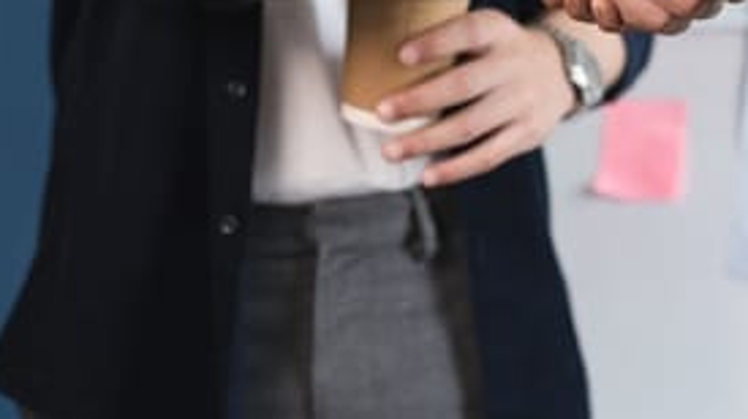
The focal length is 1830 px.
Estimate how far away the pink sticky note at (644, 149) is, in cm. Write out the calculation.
Endpoints: (638, 98), (638, 202)
Physical span ≈ 12.1 cm
Span in pixels = 202 - 98 = 104 px
Depth = focal length · physical span / span in pixels = 1830 · 12.1 / 104 = 212.9 cm
